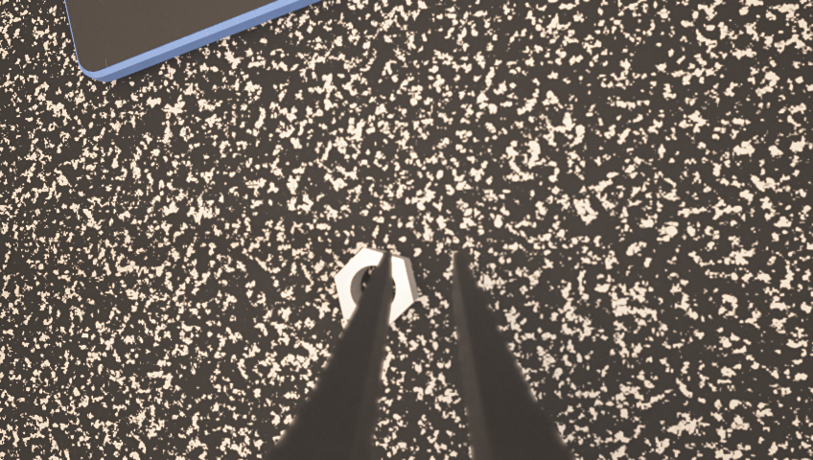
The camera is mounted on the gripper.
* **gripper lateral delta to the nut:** left 2.4 cm
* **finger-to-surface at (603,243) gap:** 7.3 cm
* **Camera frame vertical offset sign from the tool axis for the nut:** down
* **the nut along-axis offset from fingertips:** 3.4 cm
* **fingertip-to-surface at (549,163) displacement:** right 4.5 cm, up 2.2 cm, forward 4.8 cm
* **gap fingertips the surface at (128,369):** 14.6 cm
